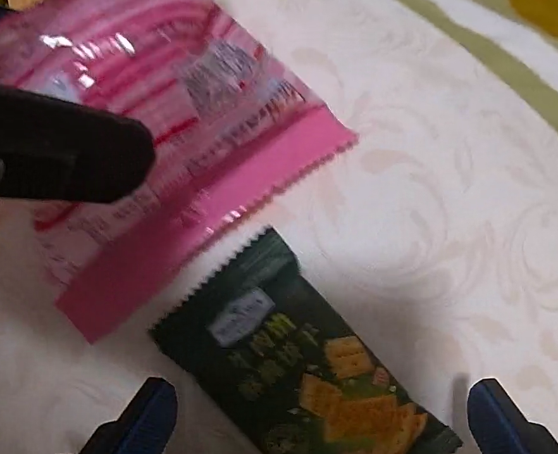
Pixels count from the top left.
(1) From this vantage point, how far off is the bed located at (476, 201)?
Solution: 13.0cm
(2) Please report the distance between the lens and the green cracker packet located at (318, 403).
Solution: 10.6cm
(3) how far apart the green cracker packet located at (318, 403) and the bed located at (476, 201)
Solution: 9.2cm
